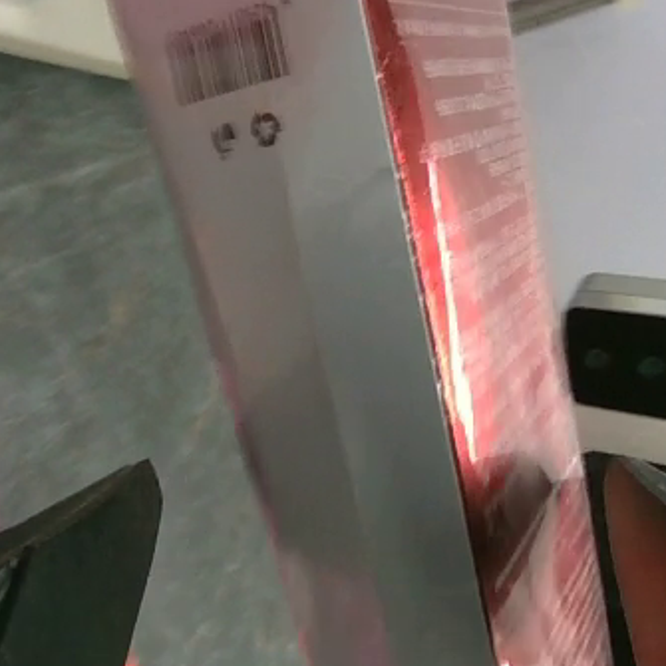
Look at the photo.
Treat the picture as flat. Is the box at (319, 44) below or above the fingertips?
In the picture, the box at (319, 44) is above the fingertips.
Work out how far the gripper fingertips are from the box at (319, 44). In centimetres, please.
8.0 centimetres, roughly.
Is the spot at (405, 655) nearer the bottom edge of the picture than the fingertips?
Yes.
